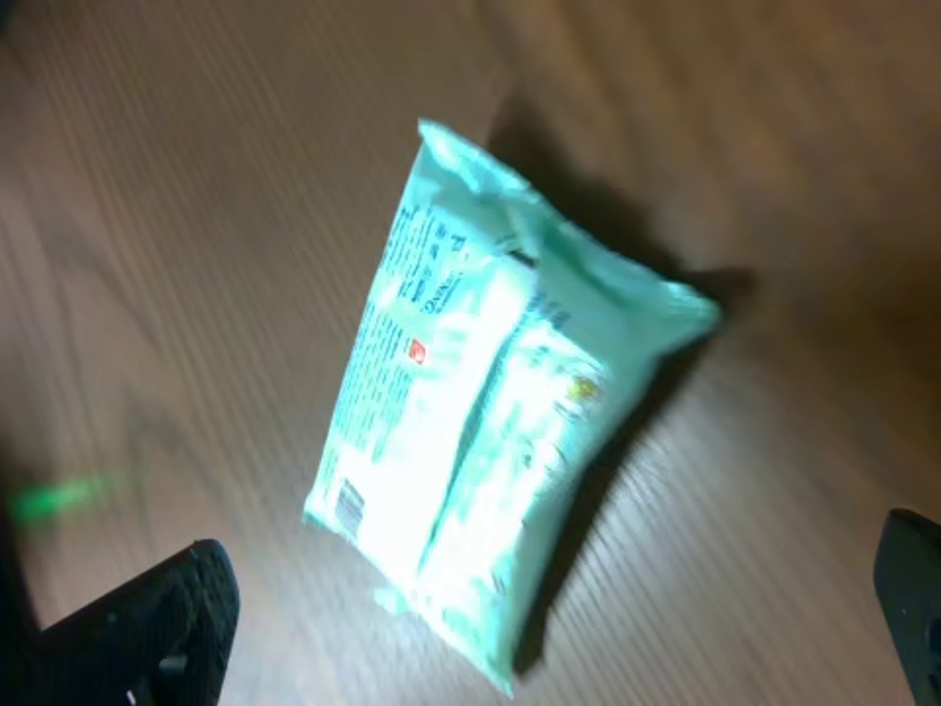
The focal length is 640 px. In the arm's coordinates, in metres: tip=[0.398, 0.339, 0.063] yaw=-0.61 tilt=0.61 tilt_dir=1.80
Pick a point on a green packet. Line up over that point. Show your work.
Green packet: at (524, 326)
Spot straight below the gripper: (667, 484)
Offset right in the image ~ -0.023 m
Offset up in the image ~ 0.039 m
Image right, in the arm's axes = (cos(yaw), sin(yaw)) = (cos(-0.61), sin(-0.61)) = (0.820, -0.573)
Image up, in the arm's axes = (-sin(yaw), cos(yaw)) = (0.573, 0.820)
Move = offset right * image right + offset up * image up = -0.023 * (0.820, -0.573) + 0.039 * (0.573, 0.820) = (0.003, 0.045) m
Goal = tip + move = (0.398, 0.339) + (0.003, 0.045) = (0.401, 0.384) m
Length of the move = sqrt(0.003**2 + 0.045**2) = 0.045 m
Lined up already (within 0.02 m)? 0.045 >= 0.02, so no
